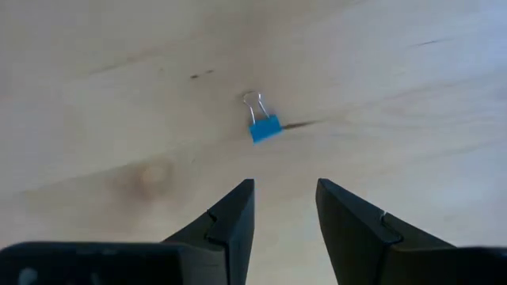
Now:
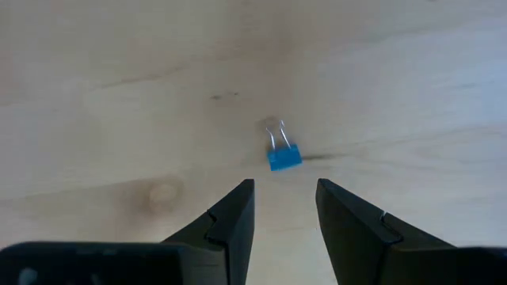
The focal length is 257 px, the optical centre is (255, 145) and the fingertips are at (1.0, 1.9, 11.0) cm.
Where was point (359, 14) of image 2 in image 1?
out of view
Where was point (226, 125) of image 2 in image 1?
[205, 102]
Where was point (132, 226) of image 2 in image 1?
[128, 212]
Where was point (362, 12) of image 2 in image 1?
out of view
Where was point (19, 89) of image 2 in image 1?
[4, 87]
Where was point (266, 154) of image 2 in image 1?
[247, 127]
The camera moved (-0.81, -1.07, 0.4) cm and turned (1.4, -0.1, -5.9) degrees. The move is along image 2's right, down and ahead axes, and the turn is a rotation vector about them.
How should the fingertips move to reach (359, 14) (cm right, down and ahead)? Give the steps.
Match in image 1: out of view, so can't triangulate
Depth ≈ 10.2 cm
Right of the camera = (x - centre x) · depth / focal length = (359 - 255) · 10.2 / 257 = 4.1 cm
Down from the camera = (y - centre y) · depth / focal length = (14 - 145) · 10.2 / 257 = -5.2 cm
Offset = (right, down, depth) - fingertips = (4.1, -5.2, 10.2) - (1.0, 1.9, 11.0) = (3.1, -7.1, -0.8) cm
If I closed now, would that point be between the fingertips? no
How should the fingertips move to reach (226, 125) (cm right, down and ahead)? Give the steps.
Match in image 1: (205, 102)
Lens distortion: small
Corrected for the turn = (205, 102) rotated by (-1.4, 0.1, 5.9) degrees = (210, 104)
Disparity in y = 104 - 125 = -21 px
Pixels from centre = 104 - 145 = -41 px
Depth = (focal length · move down - pixels from centre · move ahead) / disparity = (257 · (-1.07) - (-41) · 0.4) / (-21) = (-274.99 - (-16.4)) / (-21) = -258.59 / (-21) = 12.3 cm
Right of the camera = (x - centre x) · depth / focal length = (226 - 255) · 12.3 / 257 = -1.4 cm
Down from the camera = (y - centre y) · depth / focal length = (125 - 145) · 12.3 / 257 = -1.0 cm
Offset = (right, down, depth) - fingertips = (-1.4, -1.0, 12.3) - (1.0, 1.9, 11.0) = (-2.4, -2.9, 1.3) cm
If I closed now, would that point be between the fingertips? no
